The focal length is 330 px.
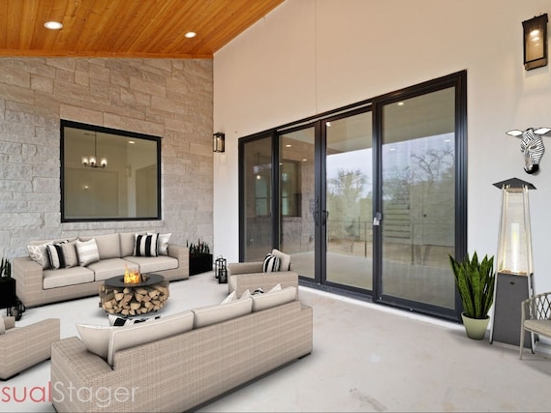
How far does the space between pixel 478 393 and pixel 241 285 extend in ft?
8.79

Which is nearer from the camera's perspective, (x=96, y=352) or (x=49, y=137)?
(x=96, y=352)

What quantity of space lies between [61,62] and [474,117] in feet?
20.0

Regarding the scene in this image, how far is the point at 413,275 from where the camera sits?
4.15 m

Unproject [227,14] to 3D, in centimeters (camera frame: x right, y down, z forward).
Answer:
(-82, -327, 566)

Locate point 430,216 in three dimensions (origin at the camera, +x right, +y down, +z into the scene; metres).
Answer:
(1.86, 0.12, 3.99)

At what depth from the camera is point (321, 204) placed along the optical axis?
5306 mm

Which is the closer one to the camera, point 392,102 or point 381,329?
point 381,329

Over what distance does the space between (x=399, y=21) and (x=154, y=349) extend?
4477 millimetres

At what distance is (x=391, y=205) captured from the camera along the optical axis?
14.3ft

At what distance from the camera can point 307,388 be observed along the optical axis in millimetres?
2368

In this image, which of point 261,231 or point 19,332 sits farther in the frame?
point 261,231

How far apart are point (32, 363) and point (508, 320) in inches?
160

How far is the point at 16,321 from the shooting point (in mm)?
3706

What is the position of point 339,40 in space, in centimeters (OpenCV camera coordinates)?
(94, -246, 493)

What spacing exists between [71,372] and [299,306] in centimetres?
161

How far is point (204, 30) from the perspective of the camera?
6076 millimetres

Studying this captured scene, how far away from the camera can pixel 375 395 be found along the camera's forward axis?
2.30 meters

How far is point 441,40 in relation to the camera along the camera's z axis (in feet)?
12.5

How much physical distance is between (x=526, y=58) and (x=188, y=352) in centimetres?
384

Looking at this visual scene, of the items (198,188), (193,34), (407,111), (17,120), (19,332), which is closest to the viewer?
(19,332)

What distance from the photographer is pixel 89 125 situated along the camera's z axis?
19.1 ft

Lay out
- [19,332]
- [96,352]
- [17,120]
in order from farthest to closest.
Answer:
[17,120] > [19,332] > [96,352]
